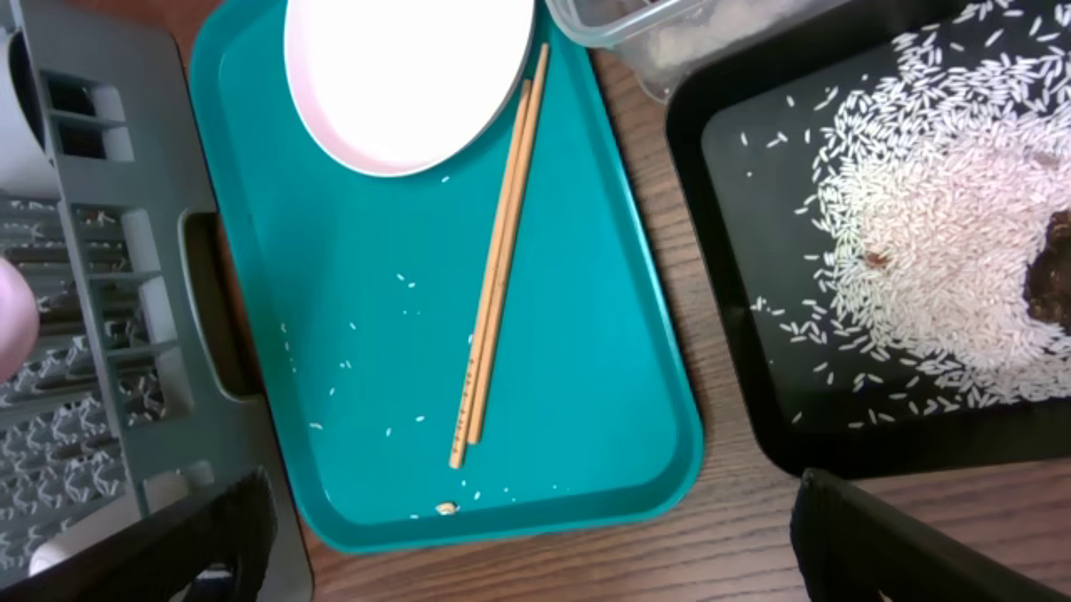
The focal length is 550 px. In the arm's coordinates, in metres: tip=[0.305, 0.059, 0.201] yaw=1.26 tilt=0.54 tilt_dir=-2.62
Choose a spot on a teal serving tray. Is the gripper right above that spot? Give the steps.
Teal serving tray: pixel (358, 248)
Spot straight below the gripper: (695, 338)
Offset right in the picture ≈ -0.226 m
Offset up in the picture ≈ 0.047 m
Picture right, in the arm's axes = (cos(yaw), sin(yaw)) = (cos(1.26), sin(1.26)) = (0.306, 0.952)
Picture up, in the arm's axes = (-sin(yaw), cos(yaw)) = (-0.952, 0.306)
Move = offset right × picture right + offset up × picture up = -0.226 × (0.306, 0.952) + 0.047 × (-0.952, 0.306) = (-0.114, -0.201) m
New position = tip + move = (0.305, 0.059) + (-0.114, -0.201) = (0.191, -0.142) m
Distance to move = √((-0.114)² + (-0.201)²) = 0.231 m
Lined up (within 0.02 m)? 0.231 ≥ 0.02, so no
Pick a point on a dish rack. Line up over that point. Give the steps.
Dish rack: pixel (124, 415)
Spot straight below the gripper: (695, 338)
Offset right in the picture ≈ -0.341 m
Offset up in the picture ≈ -0.062 m
Picture right, in the arm's axes = (cos(yaw), sin(yaw)) = (cos(1.26), sin(1.26)) = (0.306, 0.952)
Picture up, in the arm's axes = (-sin(yaw), cos(yaw)) = (-0.952, 0.306)
Move = offset right × picture right + offset up × picture up = -0.341 × (0.306, 0.952) + (-0.062) × (-0.952, 0.306) = (-0.045, -0.344) m
New position = tip + move = (0.305, 0.059) + (-0.045, -0.344) = (0.260, -0.285) m
Distance to move = √((-0.045)² + (-0.344)²) = 0.347 m
Lined up before the move (within 0.02 m)? 0.347 ≥ 0.02, so no
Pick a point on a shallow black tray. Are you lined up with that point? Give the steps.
Shallow black tray: pixel (1001, 433)
Spot straight below the gripper: (695, 338)
Offset right in the picture ≈ 0.126 m
Offset up in the picture ≈ -0.031 m
Picture right, in the arm's axes = (cos(yaw), sin(yaw)) = (cos(1.26), sin(1.26)) = (0.306, 0.952)
Picture up, in the arm's axes = (-sin(yaw), cos(yaw)) = (-0.952, 0.306)
Move = offset right × picture right + offset up × picture up = 0.126 × (0.306, 0.952) + (-0.031) × (-0.952, 0.306) = (0.068, 0.110) m
New position = tip + move = (0.305, 0.059) + (0.068, 0.110) = (0.373, 0.169) m
Distance to move = √(0.068² + 0.110²) = 0.129 m
Lined up (within 0.02 m)? 0.129 ≥ 0.02, so no
